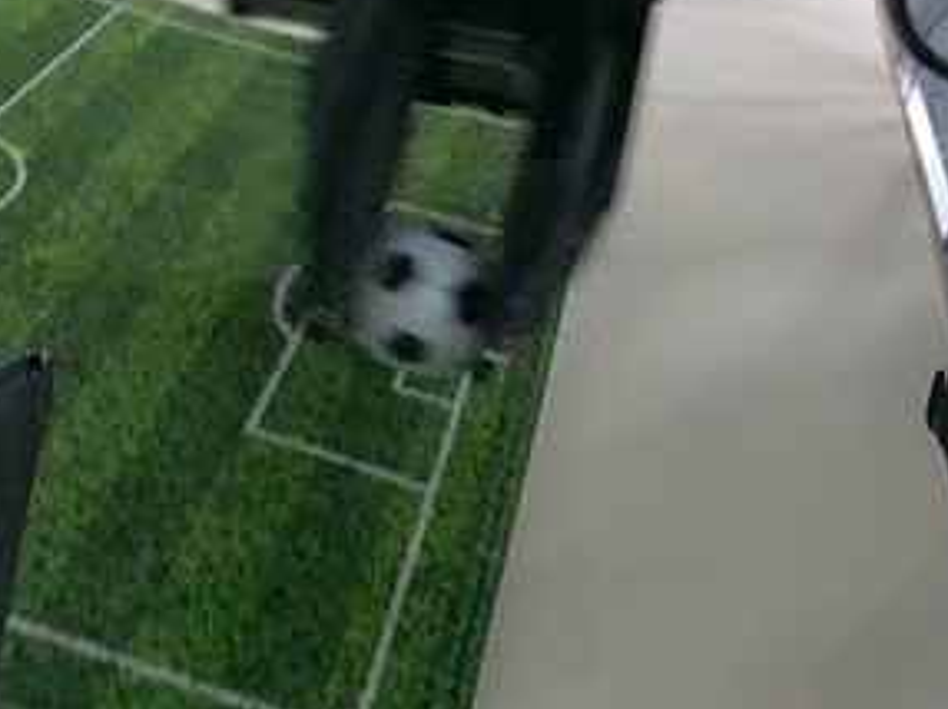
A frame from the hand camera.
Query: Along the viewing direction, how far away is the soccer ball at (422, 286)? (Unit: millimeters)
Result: around 190 mm
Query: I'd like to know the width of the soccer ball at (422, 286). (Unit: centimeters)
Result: around 1.9 cm
